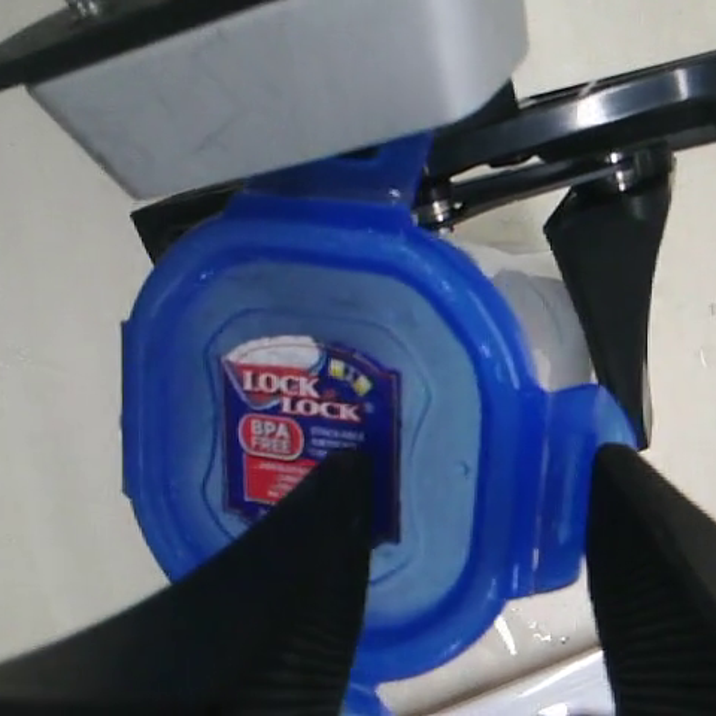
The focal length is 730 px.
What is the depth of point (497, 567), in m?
0.113
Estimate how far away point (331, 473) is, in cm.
10.4
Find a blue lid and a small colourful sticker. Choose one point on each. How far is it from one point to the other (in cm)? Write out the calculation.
Blue lid: pixel (306, 327), depth ≈ 11.3 cm
Small colourful sticker: pixel (306, 399), depth ≈ 11.5 cm
Gap across the image ≈ 1.1 cm
Depth gap = 11.5 - 11.3 = 0.2 cm
Distance = sqrt(gap across the image^2 + depth gap^2) = sqrt(1.1^2 + 0.2^2) = 1.1 cm
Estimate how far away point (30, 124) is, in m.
0.270
